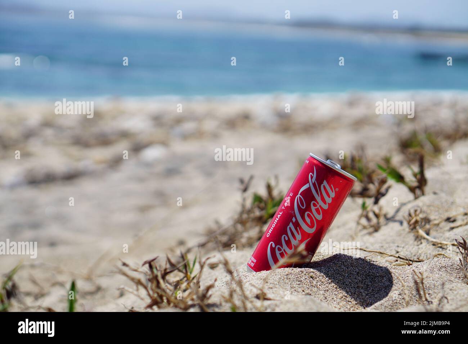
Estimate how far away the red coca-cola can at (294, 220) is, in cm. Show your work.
Edges: (330, 160), (266, 271)
Real size ≈ 12.0 cm
Apparent size = √((330 - 266)² + (271 - 160)²) = 128 px
Focal length ≈ 450 px
Distance = focal length · real size / apparent size = 450 · 12.0 / 128 = 42.2 cm
